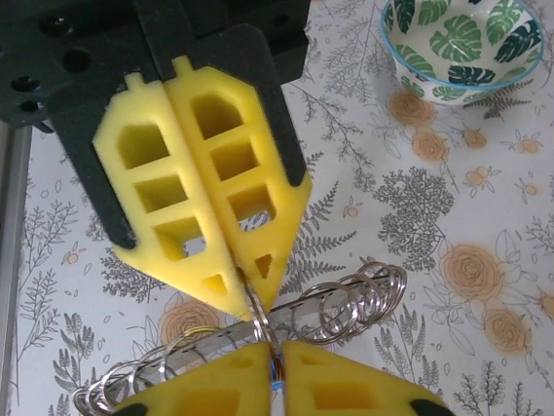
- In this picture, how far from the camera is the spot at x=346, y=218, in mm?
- Approx. 280 millimetres
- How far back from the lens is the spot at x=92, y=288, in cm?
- Approx. 25.4 centimetres
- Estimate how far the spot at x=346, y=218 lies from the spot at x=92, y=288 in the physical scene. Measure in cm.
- Approx. 18.3 centimetres
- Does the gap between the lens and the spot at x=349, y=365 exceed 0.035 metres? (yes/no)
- Yes
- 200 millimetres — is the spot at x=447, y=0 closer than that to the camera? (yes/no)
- No
